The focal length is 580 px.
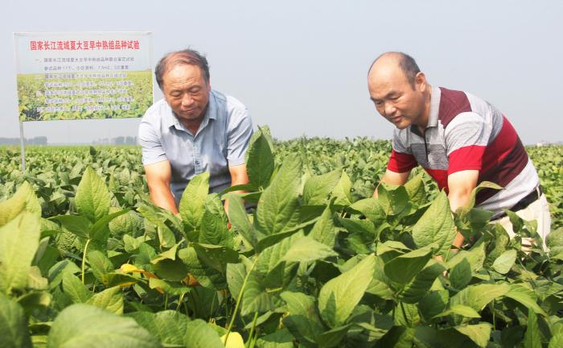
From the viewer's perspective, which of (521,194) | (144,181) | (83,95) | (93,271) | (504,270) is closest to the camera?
(93,271)

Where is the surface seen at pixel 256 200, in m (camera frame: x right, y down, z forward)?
(-0.06, 0.06, 1.29)

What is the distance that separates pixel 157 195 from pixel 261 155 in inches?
102

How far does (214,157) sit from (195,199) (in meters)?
3.05

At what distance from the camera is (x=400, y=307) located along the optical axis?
108 cm

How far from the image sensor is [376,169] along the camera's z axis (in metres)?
5.56

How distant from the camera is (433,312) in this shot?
108 cm

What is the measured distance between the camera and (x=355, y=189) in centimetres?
300

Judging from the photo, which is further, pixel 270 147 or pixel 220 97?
pixel 220 97

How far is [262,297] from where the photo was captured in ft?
2.99

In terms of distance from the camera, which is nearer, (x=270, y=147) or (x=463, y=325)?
(x=463, y=325)

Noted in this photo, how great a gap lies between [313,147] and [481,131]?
10.3 m

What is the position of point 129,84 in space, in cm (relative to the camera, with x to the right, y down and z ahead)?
(-311, -181, 1190)

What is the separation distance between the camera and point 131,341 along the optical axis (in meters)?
0.59

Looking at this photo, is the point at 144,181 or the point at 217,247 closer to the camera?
the point at 217,247

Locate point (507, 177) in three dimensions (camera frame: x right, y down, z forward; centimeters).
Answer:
(150, 2, 386)

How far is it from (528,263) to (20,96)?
11180 millimetres

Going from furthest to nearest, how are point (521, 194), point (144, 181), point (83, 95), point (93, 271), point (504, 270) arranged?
point (83, 95) → point (144, 181) → point (521, 194) → point (504, 270) → point (93, 271)

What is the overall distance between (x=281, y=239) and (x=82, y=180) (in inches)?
23.5

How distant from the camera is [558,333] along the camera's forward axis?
110cm

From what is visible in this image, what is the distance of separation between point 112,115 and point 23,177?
8789 millimetres

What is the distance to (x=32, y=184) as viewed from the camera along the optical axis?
325 cm

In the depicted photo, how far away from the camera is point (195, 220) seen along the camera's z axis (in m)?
1.25
